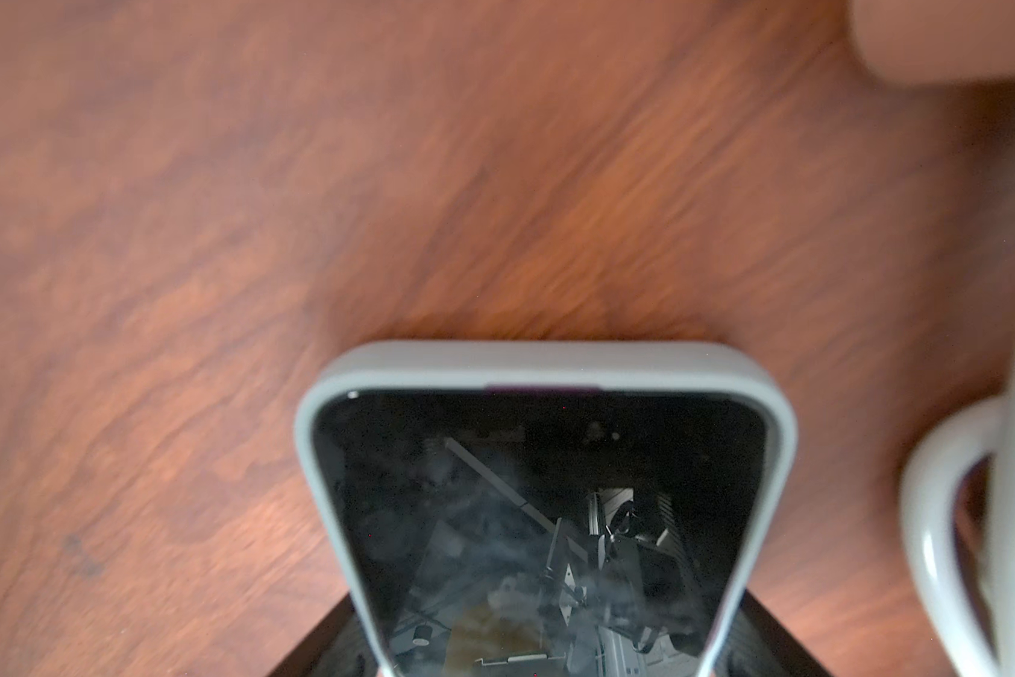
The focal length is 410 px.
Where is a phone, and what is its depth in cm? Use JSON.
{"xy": [596, 505], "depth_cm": 6.5}
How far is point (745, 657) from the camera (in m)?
0.075
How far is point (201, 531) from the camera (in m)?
0.087
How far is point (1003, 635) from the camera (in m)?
0.072
